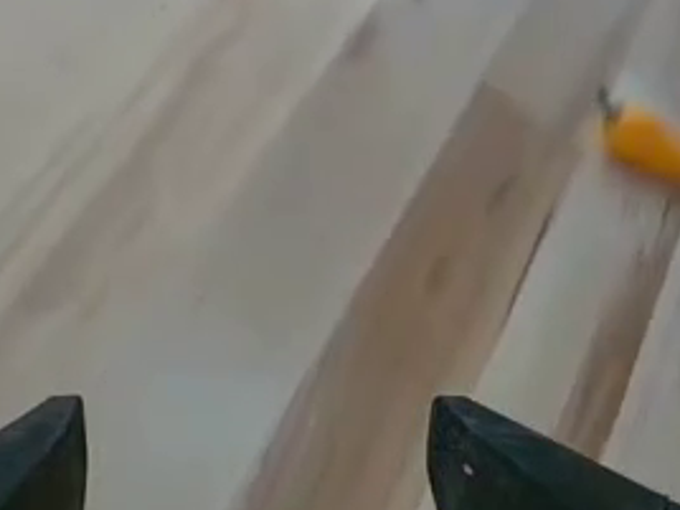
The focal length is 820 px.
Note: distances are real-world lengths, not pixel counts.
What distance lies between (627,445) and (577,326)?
0.038m

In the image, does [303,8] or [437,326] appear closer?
[437,326]

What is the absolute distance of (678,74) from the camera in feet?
1.130

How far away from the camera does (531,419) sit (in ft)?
0.805

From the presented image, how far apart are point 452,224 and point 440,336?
0.038 m

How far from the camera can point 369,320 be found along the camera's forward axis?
23.2 centimetres

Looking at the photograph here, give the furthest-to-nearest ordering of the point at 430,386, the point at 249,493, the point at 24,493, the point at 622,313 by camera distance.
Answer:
the point at 622,313 > the point at 430,386 > the point at 249,493 > the point at 24,493

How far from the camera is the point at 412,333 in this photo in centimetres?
23.7

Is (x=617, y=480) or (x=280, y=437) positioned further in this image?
(x=280, y=437)

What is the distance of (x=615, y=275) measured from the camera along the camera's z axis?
0.284 m

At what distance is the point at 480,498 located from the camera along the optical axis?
0.307 ft

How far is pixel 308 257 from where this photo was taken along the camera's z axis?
23.1 cm

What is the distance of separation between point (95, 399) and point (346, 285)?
0.079 m

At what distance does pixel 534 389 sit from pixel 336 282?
0.067 metres

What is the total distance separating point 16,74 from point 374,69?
11.4cm

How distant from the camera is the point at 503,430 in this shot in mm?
96

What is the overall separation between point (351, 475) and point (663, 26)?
0.776 feet

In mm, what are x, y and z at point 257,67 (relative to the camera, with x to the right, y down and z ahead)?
(-25, -56, 249)

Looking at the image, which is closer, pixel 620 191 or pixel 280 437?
pixel 280 437

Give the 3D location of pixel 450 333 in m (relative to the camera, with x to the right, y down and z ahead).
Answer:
(0.030, 0.023, 0.244)

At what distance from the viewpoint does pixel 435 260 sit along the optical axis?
0.252 m

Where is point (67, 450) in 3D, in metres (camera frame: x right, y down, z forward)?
(-0.030, 0.022, 0.086)

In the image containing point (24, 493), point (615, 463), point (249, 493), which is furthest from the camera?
point (615, 463)
